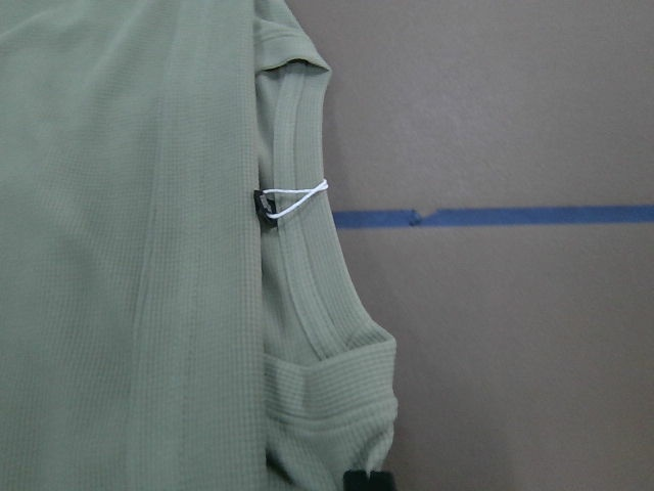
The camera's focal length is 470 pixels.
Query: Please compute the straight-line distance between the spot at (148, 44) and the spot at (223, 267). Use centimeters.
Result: 15.8
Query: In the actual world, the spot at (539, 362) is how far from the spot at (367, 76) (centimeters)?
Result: 18.2
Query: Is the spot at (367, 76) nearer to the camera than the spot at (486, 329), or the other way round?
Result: spot at (486, 329)
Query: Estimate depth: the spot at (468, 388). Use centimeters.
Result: 21.2
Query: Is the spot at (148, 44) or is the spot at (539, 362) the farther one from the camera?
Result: spot at (148, 44)
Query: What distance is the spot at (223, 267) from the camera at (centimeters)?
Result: 20.8
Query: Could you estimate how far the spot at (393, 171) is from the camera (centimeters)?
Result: 25.4
